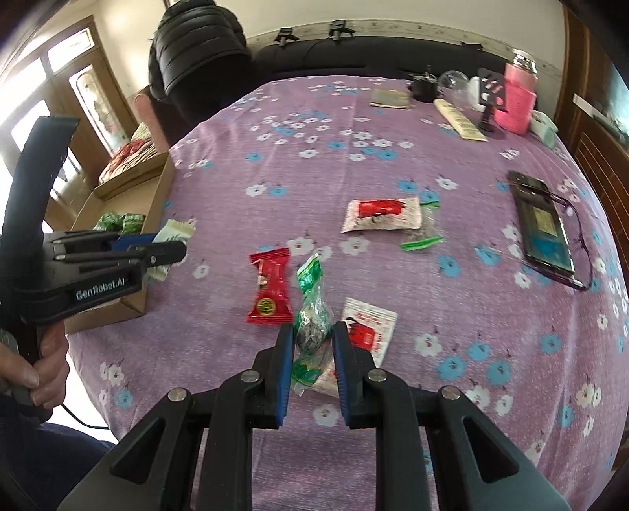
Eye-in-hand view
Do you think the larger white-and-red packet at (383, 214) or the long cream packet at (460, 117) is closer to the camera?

larger white-and-red packet

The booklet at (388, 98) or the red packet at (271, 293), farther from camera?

booklet

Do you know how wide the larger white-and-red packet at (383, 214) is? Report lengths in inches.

1.1

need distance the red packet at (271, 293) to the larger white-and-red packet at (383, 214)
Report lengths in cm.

11.5

